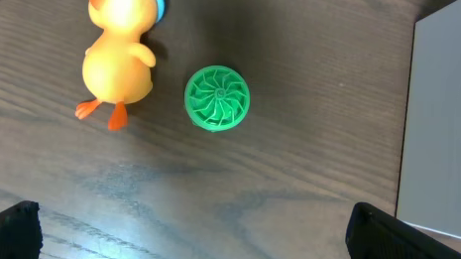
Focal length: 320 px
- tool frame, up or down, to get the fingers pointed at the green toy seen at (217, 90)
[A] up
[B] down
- [B]
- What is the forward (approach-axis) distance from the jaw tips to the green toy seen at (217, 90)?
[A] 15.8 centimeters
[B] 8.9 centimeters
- [A]
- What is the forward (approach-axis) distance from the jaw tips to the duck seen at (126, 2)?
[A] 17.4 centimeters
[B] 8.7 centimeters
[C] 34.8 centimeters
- [A]
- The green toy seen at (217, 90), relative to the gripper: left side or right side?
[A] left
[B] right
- [B]
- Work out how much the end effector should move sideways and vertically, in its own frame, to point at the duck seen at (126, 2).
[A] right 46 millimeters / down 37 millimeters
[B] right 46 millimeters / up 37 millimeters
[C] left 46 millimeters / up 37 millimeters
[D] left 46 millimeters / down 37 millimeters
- [C]
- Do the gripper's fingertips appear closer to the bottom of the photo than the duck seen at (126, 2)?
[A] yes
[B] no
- [A]
